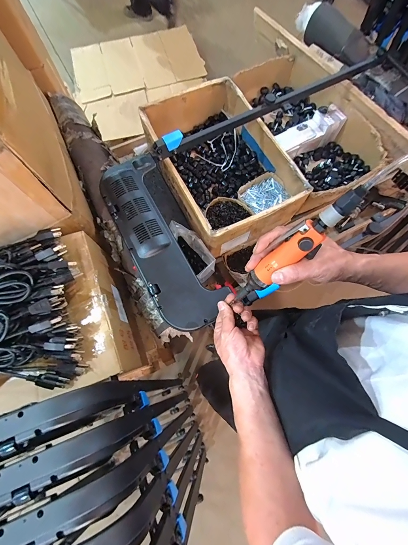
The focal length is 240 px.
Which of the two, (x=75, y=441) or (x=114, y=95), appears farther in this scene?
(x=114, y=95)

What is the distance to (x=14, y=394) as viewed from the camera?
468 millimetres

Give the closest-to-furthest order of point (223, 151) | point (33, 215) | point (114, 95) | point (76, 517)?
point (76, 517)
point (33, 215)
point (223, 151)
point (114, 95)

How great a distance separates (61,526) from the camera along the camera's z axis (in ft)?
1.040

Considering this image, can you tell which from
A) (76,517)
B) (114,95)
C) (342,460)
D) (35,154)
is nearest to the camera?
(342,460)

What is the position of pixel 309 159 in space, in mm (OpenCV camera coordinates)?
(408, -438, 941)

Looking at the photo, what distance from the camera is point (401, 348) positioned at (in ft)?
0.880

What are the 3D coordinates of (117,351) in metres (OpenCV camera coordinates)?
(-0.179, 0.163, 0.503)

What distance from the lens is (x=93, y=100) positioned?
1.808 metres

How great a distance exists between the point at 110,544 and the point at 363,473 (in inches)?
14.04

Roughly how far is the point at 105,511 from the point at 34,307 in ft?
1.136

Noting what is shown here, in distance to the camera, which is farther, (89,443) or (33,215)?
(33,215)

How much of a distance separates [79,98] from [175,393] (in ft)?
7.227

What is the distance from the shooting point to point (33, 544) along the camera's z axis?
0.310m

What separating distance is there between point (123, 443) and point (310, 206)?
821 millimetres

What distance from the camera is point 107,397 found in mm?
424

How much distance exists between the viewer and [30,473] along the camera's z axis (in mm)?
328

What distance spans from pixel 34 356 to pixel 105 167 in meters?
0.525

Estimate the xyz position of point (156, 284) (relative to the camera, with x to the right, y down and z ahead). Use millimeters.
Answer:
(-109, 28, 563)

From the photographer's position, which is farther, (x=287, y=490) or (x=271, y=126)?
(x=271, y=126)

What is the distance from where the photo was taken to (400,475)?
0.180 meters

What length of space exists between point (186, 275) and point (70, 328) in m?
0.266

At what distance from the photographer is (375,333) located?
30.6cm
